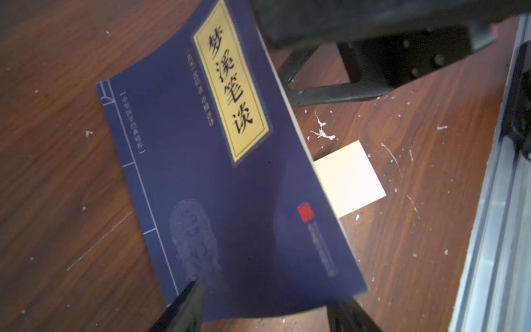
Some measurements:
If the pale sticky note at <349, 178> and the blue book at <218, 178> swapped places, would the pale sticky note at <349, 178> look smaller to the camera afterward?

no

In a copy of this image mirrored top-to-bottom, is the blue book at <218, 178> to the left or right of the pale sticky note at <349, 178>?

left

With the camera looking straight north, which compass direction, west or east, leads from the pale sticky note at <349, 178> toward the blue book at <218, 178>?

west

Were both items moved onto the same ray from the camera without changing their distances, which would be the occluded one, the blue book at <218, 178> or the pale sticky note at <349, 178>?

the pale sticky note

